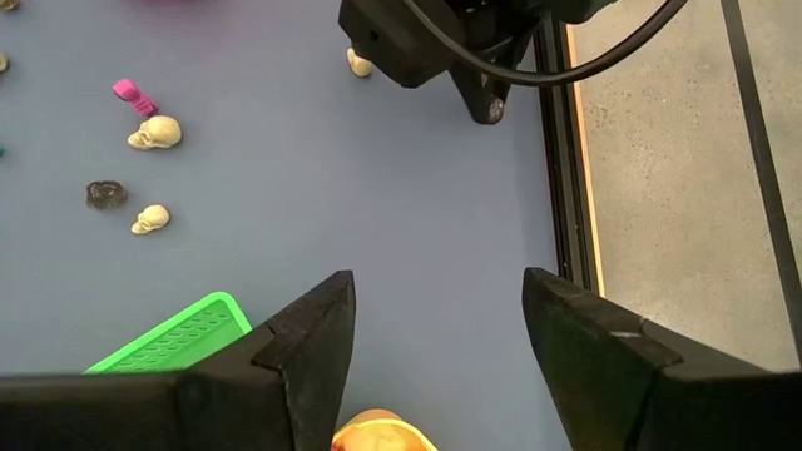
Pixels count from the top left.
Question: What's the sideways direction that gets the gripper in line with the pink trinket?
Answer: left

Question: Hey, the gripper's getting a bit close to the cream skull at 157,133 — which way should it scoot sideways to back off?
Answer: right

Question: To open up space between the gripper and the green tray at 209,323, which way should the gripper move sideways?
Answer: right

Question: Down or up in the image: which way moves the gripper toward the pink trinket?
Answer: up

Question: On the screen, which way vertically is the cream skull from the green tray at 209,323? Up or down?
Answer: up

